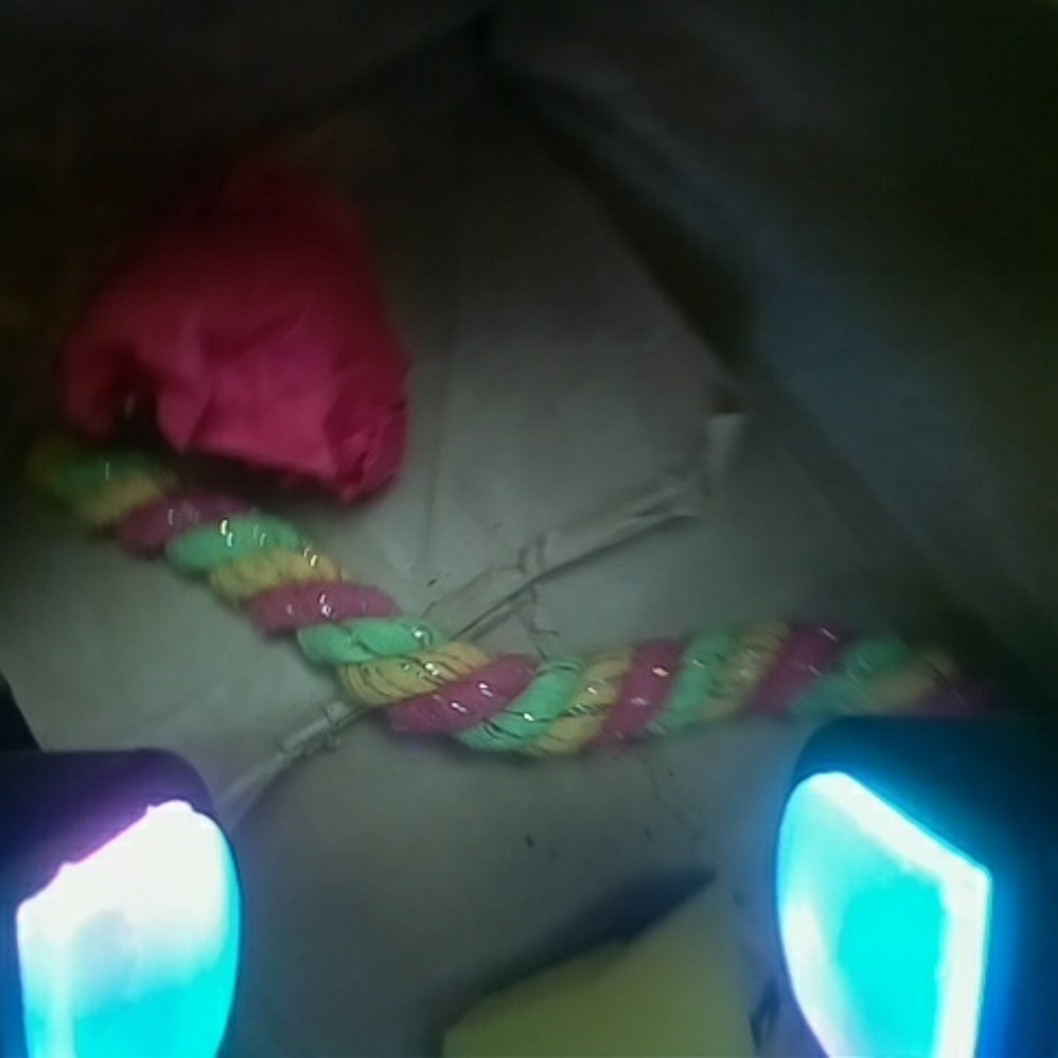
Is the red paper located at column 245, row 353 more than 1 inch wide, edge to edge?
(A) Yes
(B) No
(A) Yes
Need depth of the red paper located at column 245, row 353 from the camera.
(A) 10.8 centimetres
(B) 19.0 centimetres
(A) 10.8 centimetres
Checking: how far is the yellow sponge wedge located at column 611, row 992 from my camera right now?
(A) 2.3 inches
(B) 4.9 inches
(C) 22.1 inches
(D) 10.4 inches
(B) 4.9 inches
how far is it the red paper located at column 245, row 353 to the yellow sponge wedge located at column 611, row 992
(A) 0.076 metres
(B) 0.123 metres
(B) 0.123 metres
